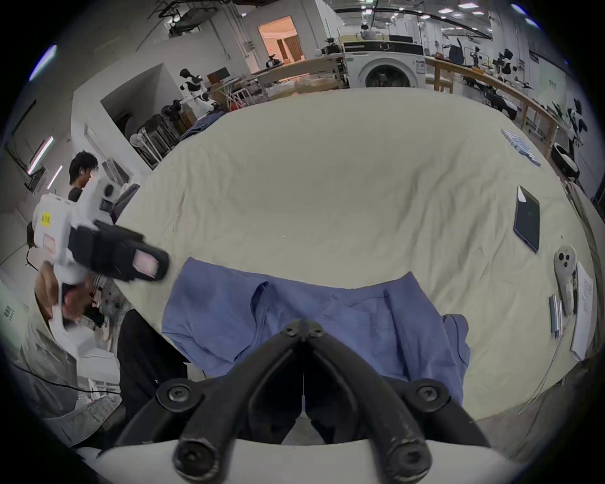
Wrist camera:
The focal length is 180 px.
> Camera distance of pixel (315, 164), in inches?
Maybe 14.5 in.
> distance from pixel (215, 333) to pixel (315, 164), in inches?
~14.6 in
> Which one's further back, pixel (421, 290) or pixel (248, 299)?
I'd go with pixel (248, 299).
